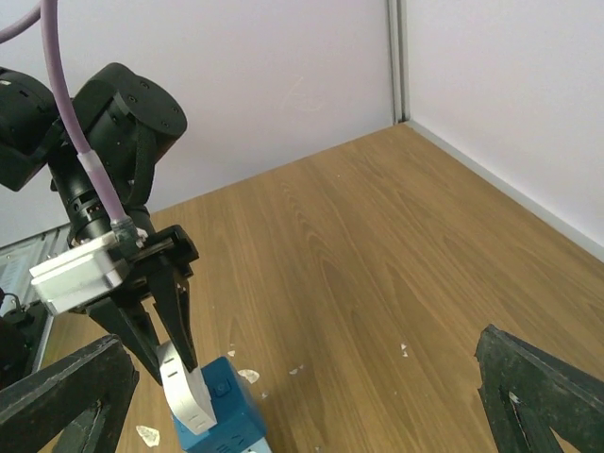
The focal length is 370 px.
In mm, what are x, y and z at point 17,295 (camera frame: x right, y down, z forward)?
(-482, 114, 616)

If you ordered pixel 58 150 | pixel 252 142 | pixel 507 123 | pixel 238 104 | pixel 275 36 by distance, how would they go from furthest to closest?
pixel 252 142 > pixel 238 104 > pixel 275 36 > pixel 507 123 > pixel 58 150

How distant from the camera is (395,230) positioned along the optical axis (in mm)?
541

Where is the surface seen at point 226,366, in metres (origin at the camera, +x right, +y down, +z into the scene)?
(-0.069, 0.124, 0.330)

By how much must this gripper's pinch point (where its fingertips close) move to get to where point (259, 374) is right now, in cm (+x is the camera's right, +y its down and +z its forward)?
(-5.1, 13.3, 32.2)

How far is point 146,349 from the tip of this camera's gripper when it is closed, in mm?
214

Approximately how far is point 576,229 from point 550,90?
182 millimetres

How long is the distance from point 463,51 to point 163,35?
0.488m

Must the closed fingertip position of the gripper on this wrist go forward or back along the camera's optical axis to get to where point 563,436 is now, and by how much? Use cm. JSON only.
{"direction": "back", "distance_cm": 2.9}

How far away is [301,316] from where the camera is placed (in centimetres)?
46.4

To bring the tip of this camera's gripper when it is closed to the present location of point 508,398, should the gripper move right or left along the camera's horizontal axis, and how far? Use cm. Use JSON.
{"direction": "right", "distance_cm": 4.7}

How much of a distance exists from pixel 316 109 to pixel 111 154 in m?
0.558

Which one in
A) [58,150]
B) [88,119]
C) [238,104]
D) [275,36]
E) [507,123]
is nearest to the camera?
[88,119]

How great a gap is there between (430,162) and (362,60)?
26.0 cm

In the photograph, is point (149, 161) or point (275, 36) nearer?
point (149, 161)

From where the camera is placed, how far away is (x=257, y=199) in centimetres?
67.8

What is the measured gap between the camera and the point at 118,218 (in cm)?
22.1

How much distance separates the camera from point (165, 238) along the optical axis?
10.91 inches

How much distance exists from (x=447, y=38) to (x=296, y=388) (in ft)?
1.877

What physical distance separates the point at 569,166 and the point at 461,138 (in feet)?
0.723

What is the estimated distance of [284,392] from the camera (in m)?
0.395

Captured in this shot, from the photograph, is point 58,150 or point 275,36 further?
point 275,36

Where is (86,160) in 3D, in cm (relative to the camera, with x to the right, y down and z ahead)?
(-12.3, -3.8, 20.8)

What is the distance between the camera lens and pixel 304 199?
2.123 feet

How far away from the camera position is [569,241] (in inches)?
18.18

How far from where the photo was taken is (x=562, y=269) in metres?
0.432
